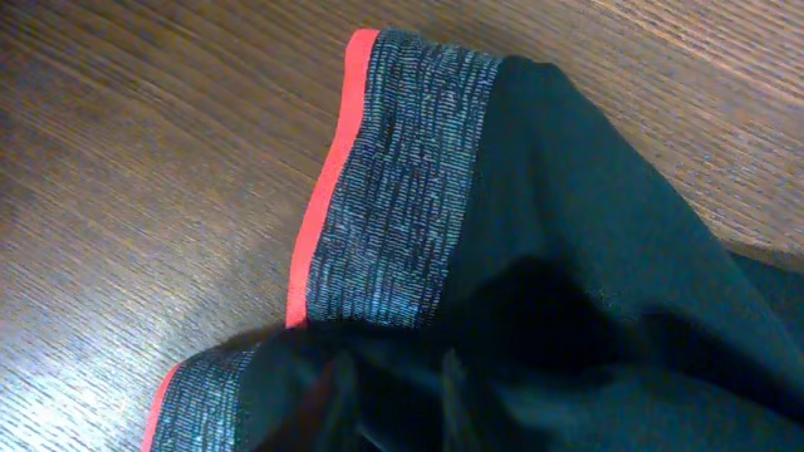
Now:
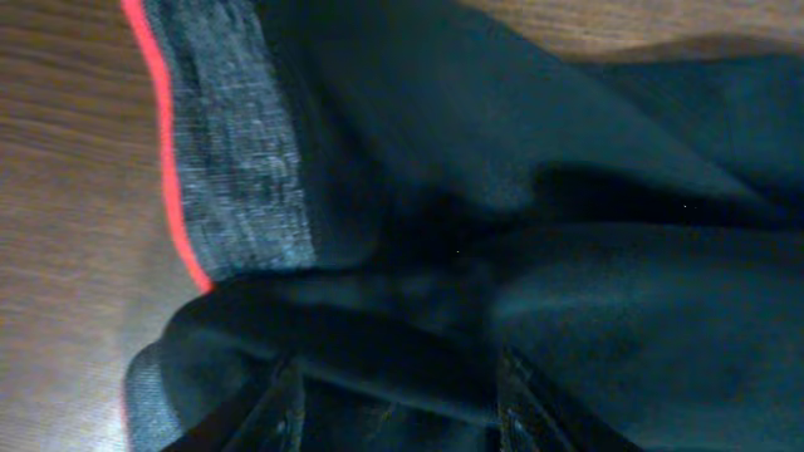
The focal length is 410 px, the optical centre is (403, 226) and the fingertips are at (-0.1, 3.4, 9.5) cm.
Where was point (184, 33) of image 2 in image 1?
[398, 97]
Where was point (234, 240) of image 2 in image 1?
[358, 290]
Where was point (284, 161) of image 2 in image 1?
[443, 239]
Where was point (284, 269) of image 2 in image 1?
[388, 332]
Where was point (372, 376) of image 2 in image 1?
out of view
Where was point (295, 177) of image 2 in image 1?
[446, 257]
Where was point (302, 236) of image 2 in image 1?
[427, 311]
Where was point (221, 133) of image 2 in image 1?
[391, 192]
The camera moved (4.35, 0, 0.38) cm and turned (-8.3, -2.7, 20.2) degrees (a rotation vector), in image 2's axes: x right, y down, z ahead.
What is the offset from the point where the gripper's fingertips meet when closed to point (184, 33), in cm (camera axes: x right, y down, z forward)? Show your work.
In image 1: (398, 97)
Lens distortion: small
With the camera's turn undone = (398, 97) rotated by (8.3, 2.7, -20.2) degrees = (360, 37)
Shift in x = 360 - 184 = 176 px
Pixels from centre = 360 - 403 = -43 px
Depth = (focal length * move right - pixels from centre * move ahead) / shift = (410 * 4.35 - (-43) * 0.38) / 176 = (1783.5 - (-16.34)) / 176 = 1799.84 / 176 = 10.2 cm
Right of the camera = (x - centre x) * depth / focal length = (184 - 403) * 10.2 / 410 = -5.4 cm
Down from the camera = (y - centre y) * depth / focal length = (33 - 226) * 10.2 / 410 = -4.8 cm
From the fingertips = (right, down, depth) - fingertips = (-5.4, -4.8, 10.2) - (-0.1, 3.4, 9.5) = (-5.3, -8.2, 0.7) cm
Between the fingers? no
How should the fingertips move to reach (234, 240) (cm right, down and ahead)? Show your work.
In image 1: (358, 290)
Lens distortion: small
With the camera's turn undone = (358, 290) rotated by (8.3, 2.7, -20.2) degrees = (392, 239)
Shift in x = 392 - 234 = 158 px
Pixels from centre = 392 - 403 = -11 px
Depth = (focal length * move right - pixels from centre * move ahead) / shift = (410 * 4.35 - (-11) * 0.38) / 158 = (1783.5 - (-4.18)) / 158 = 1787.68 / 158 = 11.3 cm
Right of the camera = (x - centre x) * depth / focal length = (234 - 403) * 11.3 / 410 = -4.7 cm
Down from the camera = (y - centre y) * depth / focal length = (240 - 226) * 11.3 / 410 = 0.4 cm
From the fingertips = (right, down, depth) - fingertips = (-4.7, 0.4, 11.3) - (-0.1, 3.4, 9.5) = (-4.6, -3.0, 1.8) cm
Between the fingers? no
